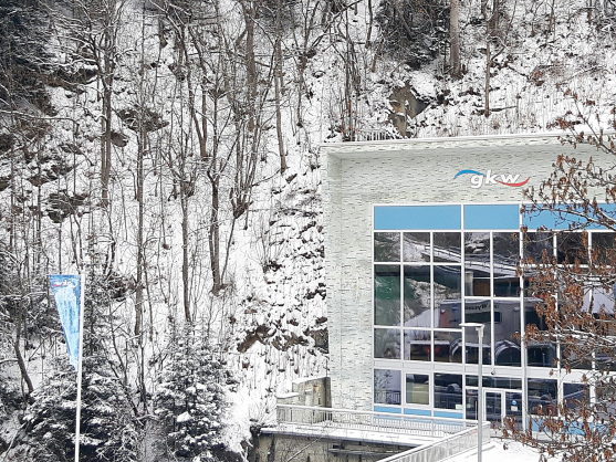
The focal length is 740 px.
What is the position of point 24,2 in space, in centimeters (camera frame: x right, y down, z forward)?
(-1410, -1137, 3676)

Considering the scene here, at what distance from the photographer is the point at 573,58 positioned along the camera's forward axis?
3888 centimetres

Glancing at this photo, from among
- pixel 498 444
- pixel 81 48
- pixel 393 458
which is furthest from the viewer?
pixel 81 48

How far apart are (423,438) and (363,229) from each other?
7.79m

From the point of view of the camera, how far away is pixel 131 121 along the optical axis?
123ft

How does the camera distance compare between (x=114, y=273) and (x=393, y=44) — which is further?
(x=393, y=44)

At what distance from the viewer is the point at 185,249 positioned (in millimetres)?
30035

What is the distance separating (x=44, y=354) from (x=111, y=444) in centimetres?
667

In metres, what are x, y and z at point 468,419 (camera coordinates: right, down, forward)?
(5.45, 6.40, 25.09)

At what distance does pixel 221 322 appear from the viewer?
2947 cm

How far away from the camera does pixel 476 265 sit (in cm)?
2506

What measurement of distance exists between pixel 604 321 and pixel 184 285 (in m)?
23.1

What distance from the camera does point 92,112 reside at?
37.6 meters

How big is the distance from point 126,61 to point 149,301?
16.9 meters

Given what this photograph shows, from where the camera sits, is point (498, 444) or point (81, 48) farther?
point (81, 48)

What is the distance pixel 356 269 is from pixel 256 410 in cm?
627

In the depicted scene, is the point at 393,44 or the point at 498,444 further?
the point at 393,44

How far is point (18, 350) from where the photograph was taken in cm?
2657

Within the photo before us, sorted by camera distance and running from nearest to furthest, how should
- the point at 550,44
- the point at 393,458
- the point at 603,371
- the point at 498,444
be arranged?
1. the point at 603,371
2. the point at 393,458
3. the point at 498,444
4. the point at 550,44

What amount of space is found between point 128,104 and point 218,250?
11.4 m

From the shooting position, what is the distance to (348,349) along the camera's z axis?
26485 millimetres

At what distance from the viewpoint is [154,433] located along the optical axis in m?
25.4

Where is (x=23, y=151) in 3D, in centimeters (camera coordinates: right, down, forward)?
(-1343, -374, 3488)
